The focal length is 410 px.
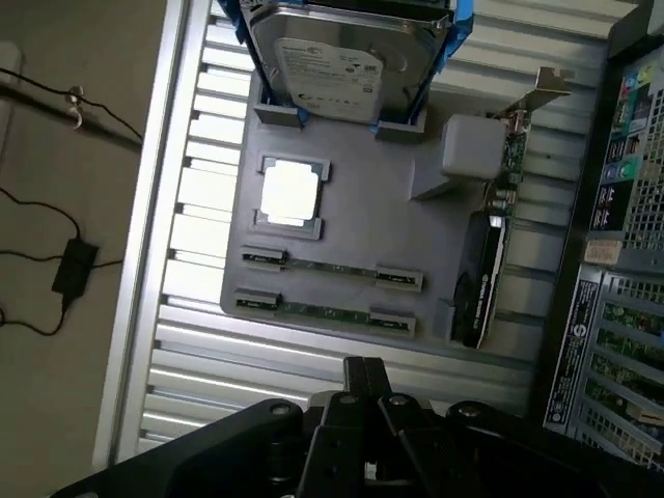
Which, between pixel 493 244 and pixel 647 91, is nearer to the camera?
pixel 493 244

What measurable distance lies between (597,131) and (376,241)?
0.19 meters

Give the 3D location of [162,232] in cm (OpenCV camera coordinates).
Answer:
(-14.4, -1.8, 34.7)

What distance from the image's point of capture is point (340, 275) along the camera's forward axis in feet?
1.10

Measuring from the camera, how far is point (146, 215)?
1.132 ft

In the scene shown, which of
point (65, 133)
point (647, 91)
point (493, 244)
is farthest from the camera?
point (65, 133)

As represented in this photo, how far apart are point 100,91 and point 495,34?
1244mm

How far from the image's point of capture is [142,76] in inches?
47.46

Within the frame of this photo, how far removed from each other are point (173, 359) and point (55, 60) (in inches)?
51.11

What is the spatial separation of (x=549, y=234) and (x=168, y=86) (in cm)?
34.5

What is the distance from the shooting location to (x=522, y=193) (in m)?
0.34

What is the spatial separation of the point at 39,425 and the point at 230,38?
1.42m

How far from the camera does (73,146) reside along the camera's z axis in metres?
1.20

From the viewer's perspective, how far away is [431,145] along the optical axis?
0.33m

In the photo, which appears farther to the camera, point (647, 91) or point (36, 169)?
point (36, 169)

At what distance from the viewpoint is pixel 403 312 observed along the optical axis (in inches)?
13.24

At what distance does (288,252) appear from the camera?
33.6cm

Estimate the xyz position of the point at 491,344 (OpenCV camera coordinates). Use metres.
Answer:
(0.137, 0.078, 0.347)

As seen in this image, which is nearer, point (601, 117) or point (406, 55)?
point (406, 55)

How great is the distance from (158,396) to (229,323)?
0.09 m

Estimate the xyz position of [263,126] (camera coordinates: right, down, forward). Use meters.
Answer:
(-0.056, -0.105, 0.334)

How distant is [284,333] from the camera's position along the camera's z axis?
348 mm

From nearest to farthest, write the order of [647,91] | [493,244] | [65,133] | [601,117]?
[493,244] < [647,91] < [601,117] < [65,133]
